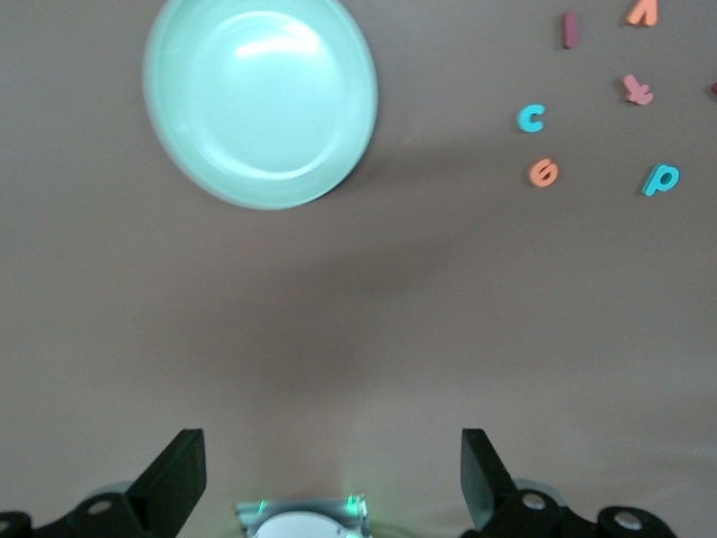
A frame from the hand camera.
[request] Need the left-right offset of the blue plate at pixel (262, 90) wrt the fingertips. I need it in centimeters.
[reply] left 8.0 centimeters
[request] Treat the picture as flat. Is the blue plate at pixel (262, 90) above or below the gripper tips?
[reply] above
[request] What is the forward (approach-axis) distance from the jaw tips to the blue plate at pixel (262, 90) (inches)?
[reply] ~9.6 inches
